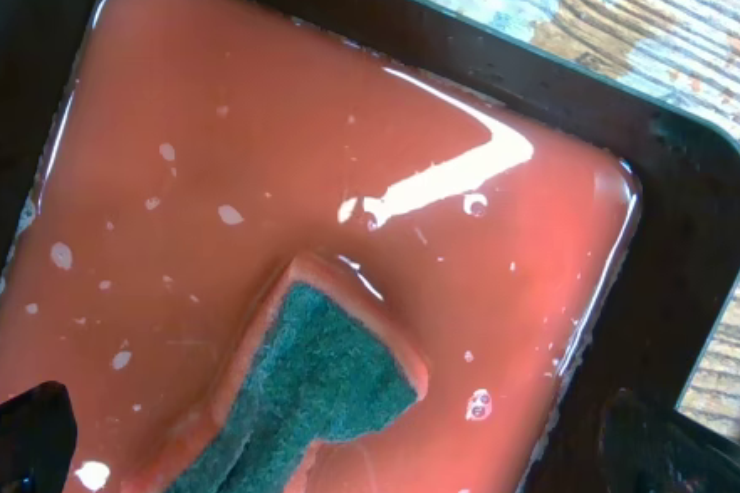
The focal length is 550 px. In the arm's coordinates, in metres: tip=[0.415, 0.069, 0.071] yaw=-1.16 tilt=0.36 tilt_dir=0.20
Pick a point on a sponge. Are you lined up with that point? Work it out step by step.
Sponge: at (324, 378)
Where the gripper would land: (321, 334)
Error right in the picture ≈ 0.001 m
Error up in the picture ≈ -0.011 m
Picture right, in the arm's axes = (cos(yaw), sin(yaw)) = (cos(-1.16), sin(-1.16)) = (0.399, -0.917)
Picture up, in the arm's axes = (-sin(yaw), cos(yaw)) = (0.917, 0.399)
Move = error right × picture right + error up × picture up = 0.001 × (0.399, -0.917) + (-0.011) × (0.917, 0.399) = (-0.010, -0.005) m
Target = tip + move = (0.415, 0.069) + (-0.010, -0.005) = (0.405, 0.064) m
Length of the move = √((-0.010)² + (-0.005)²) = 0.011 m
Lined up (within 0.02 m)? 0.011 < 0.02, so yes
